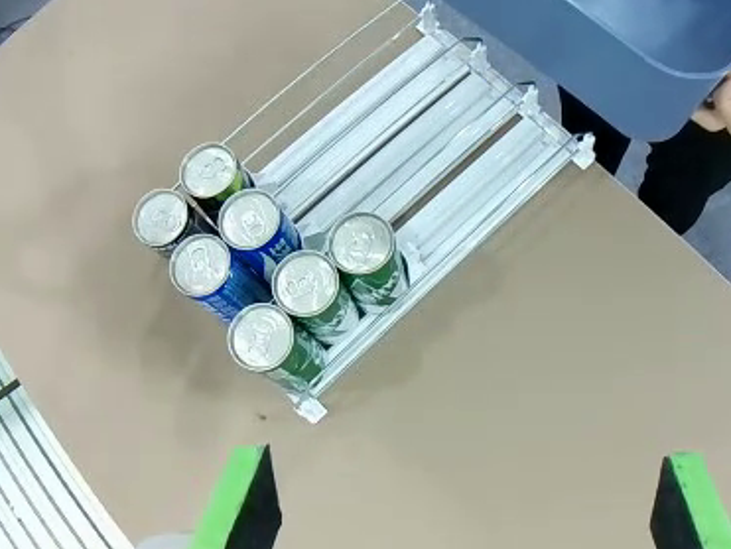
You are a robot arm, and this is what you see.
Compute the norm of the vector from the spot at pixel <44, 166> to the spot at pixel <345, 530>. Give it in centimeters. Approximately 53.3 cm
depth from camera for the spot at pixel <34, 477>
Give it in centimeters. Approximately 80.6 cm
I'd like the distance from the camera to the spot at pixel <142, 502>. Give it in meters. Approximately 0.649 m
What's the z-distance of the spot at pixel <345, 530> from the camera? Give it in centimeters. Approximately 61.5 cm
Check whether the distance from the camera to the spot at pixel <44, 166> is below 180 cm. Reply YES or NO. YES
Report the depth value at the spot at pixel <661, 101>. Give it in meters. Approximately 0.429 m
